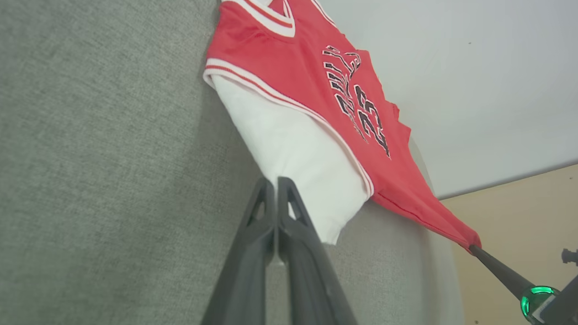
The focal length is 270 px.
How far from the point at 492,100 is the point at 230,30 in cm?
94.5

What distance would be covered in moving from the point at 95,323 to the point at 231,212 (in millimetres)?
87

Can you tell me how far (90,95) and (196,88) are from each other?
0.064 meters

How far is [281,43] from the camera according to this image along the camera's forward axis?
228 millimetres

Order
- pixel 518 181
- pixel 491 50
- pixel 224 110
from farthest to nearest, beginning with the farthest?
pixel 518 181 > pixel 491 50 > pixel 224 110

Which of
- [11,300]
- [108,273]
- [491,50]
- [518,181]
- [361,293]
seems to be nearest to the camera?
[11,300]

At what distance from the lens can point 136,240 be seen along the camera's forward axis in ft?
0.387

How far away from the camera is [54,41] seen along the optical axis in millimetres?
113

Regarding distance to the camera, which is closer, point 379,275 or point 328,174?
point 328,174

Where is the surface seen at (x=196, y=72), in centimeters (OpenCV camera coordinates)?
(-6.2, -6.1, 17.7)

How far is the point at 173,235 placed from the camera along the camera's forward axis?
132mm

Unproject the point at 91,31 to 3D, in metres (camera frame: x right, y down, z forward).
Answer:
(-0.101, -0.068, 0.128)

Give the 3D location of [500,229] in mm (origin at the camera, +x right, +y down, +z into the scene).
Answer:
(863, 273, 1116)

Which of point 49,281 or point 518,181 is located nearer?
point 49,281

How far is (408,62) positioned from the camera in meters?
0.728

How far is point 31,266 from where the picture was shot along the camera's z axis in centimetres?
8.7

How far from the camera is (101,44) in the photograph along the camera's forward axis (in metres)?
0.130

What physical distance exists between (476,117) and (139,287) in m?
1.081

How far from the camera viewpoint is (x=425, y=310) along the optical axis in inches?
14.45

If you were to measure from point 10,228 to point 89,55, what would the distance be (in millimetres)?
88

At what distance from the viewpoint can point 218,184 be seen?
162 mm

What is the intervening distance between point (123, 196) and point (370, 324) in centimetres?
25.2

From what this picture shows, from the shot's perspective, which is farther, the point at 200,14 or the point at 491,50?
the point at 491,50
